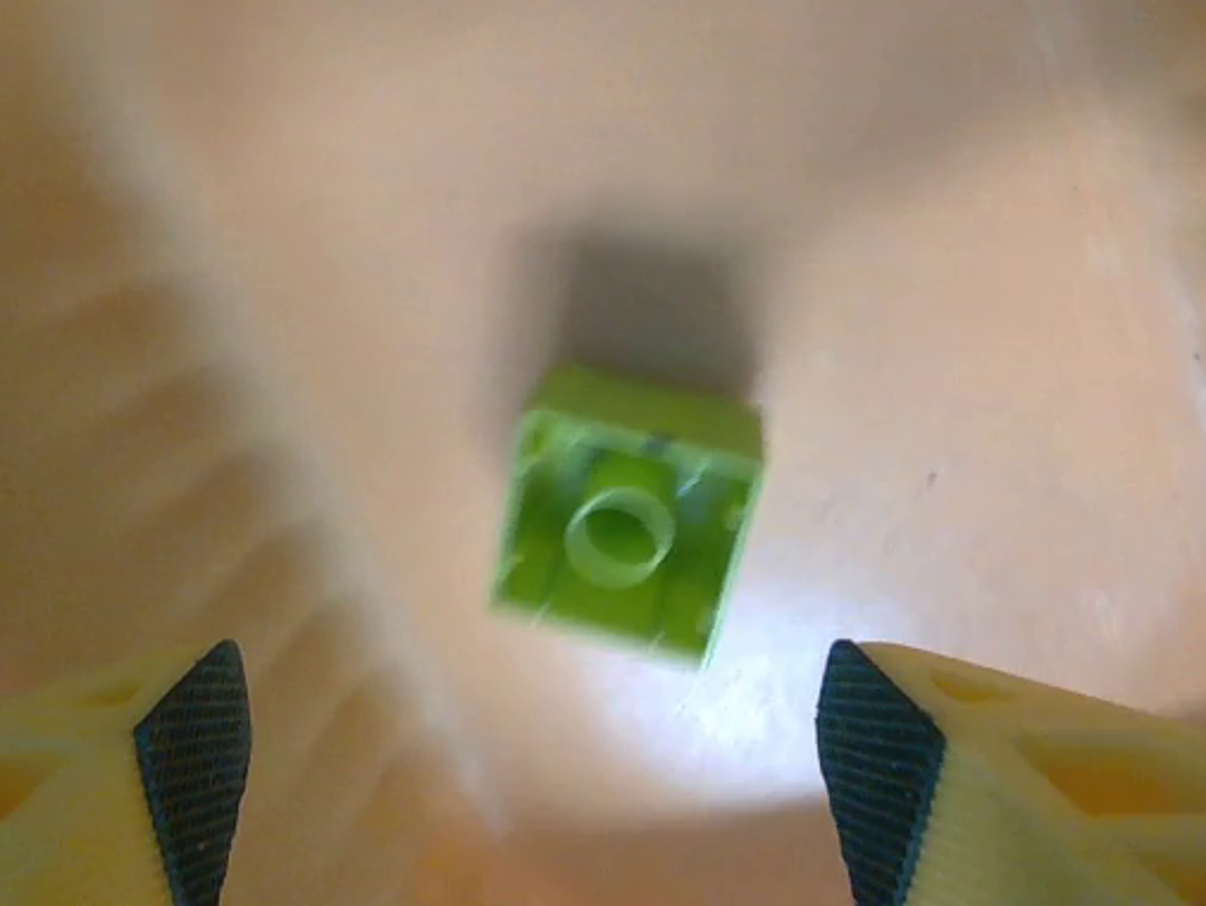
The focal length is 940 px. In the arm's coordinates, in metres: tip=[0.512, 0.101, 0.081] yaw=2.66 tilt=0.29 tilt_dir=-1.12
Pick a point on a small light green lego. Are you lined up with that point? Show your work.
Small light green lego: pixel (625, 513)
Going straight down, the gripper lands at: (594, 521)
Gap right in the image: about 0.004 m
Gap up in the image: about 0.001 m
Image right, in the arm's axes = (cos(yaw), sin(yaw)) = (cos(2.66), sin(2.66)) = (-0.886, 0.463)
Image up, in the arm's axes = (-sin(yaw), cos(yaw)) = (-0.463, -0.886)
Move = gap right * image right + gap up * image up = 0.004 * (-0.886, 0.463) + 0.001 * (-0.463, -0.886) = (-0.004, 0.001) m
New position = tip + move = (0.512, 0.101) + (-0.004, 0.001) = (0.508, 0.102) m
Distance to move = sqrt((-0.004)^2 + 0.001^2) = 0.004 m
Lined up (within 0.02 m)? 0.004 < 0.02, so yes
